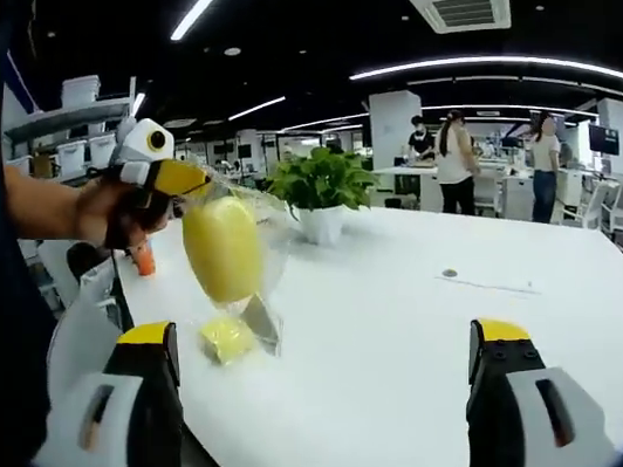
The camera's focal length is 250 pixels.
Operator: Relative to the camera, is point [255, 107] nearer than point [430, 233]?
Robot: No.
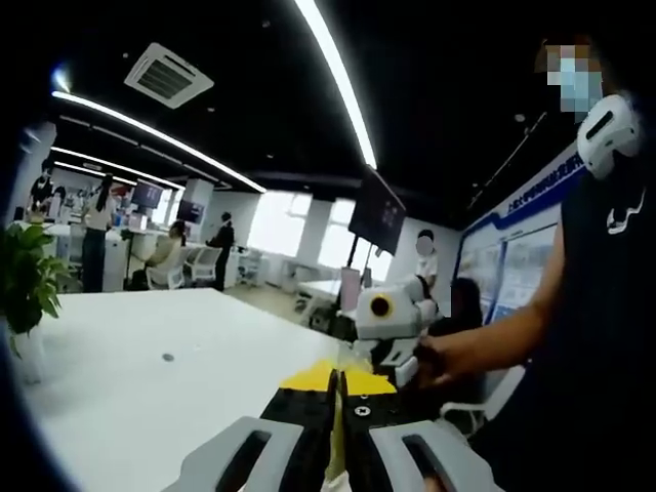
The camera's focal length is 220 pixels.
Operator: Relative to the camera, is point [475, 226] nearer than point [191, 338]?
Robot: No.
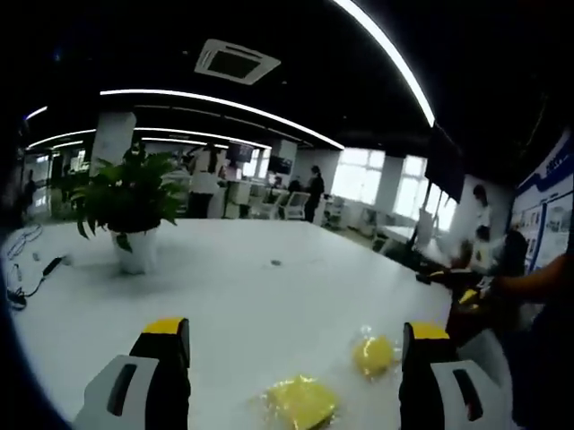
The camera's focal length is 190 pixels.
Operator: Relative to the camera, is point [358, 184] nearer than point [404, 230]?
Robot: No.
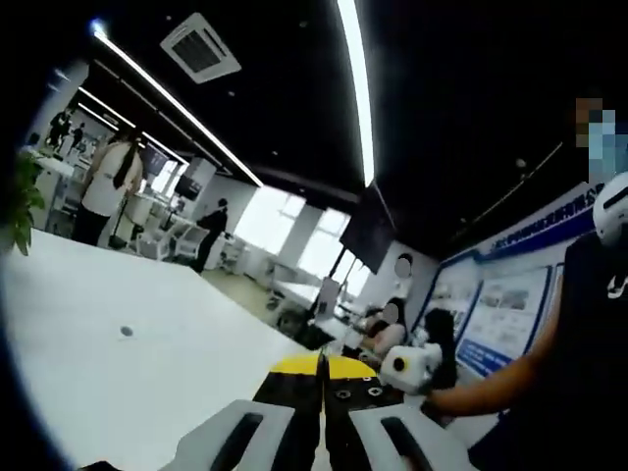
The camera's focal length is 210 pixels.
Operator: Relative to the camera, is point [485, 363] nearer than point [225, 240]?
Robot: Yes.
